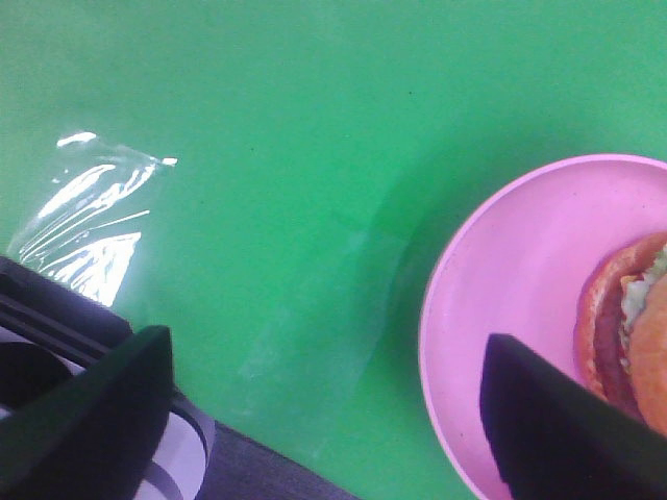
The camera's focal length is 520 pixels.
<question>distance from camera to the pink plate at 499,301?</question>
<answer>11.1 inches</answer>
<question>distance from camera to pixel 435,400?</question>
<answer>10.7 inches</answer>
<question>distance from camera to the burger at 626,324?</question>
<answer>10.1 inches</answer>
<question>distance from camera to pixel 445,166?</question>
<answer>11.3 inches</answer>
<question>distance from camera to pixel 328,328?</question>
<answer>10.9 inches</answer>
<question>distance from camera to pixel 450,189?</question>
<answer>11.2 inches</answer>
